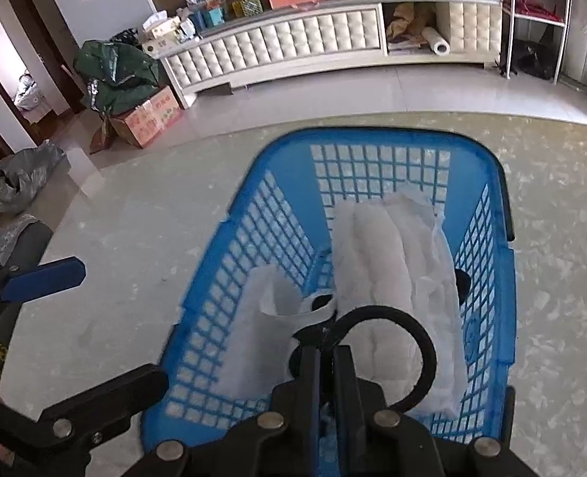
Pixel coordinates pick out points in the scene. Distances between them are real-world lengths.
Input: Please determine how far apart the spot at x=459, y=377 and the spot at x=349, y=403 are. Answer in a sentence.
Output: Taking depth into account, the spot at x=459, y=377 and the spot at x=349, y=403 are 7.8 cm apart.
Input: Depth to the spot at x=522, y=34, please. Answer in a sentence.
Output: The range from the camera to the spot at x=522, y=34 is 108.8 cm.
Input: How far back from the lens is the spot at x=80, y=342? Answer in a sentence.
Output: The scene depth at the spot at x=80, y=342 is 31.5 cm.
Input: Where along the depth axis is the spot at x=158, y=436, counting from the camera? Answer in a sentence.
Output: The depth of the spot at x=158, y=436 is 12.8 cm.
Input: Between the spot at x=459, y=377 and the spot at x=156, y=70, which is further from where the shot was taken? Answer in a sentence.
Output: Out of the spot at x=156, y=70 and the spot at x=459, y=377, the one further from the camera is the spot at x=156, y=70.
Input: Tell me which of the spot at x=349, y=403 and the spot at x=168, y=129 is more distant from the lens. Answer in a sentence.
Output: Comparing the spot at x=349, y=403 with the spot at x=168, y=129, the object at greater depth is the spot at x=168, y=129.
